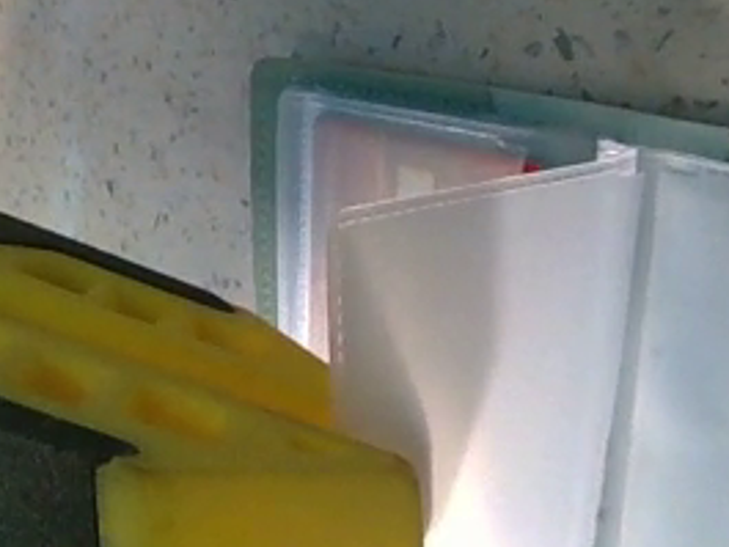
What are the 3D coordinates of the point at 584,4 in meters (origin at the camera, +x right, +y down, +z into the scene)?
(0.032, -0.039, 0.158)

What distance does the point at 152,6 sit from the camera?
251 mm

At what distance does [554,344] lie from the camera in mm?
140

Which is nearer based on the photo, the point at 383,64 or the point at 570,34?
the point at 570,34

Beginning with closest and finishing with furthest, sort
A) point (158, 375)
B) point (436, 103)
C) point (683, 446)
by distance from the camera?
point (158, 375), point (683, 446), point (436, 103)

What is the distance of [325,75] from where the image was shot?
0.21m

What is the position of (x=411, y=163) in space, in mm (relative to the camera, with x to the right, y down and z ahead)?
(8, -20, 192)

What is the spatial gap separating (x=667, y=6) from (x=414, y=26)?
0.05 metres

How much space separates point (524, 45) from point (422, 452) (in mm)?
74

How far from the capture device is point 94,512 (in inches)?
3.56

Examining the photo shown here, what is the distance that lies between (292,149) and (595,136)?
78 mm

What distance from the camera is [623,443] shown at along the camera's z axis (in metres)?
0.16

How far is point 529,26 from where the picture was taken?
0.547 feet

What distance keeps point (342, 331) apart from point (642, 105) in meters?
0.07

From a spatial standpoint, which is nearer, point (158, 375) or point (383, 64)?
point (158, 375)

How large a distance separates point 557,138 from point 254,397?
0.07m

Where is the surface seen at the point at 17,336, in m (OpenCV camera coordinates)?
(-0.036, 0.007, 0.110)

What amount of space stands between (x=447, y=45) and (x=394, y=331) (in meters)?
0.08

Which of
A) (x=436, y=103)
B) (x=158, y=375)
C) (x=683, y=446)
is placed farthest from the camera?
(x=436, y=103)

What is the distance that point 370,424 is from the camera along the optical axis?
0.12 m

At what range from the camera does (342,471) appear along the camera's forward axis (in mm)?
108

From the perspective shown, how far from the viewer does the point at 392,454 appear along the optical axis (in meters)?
0.12
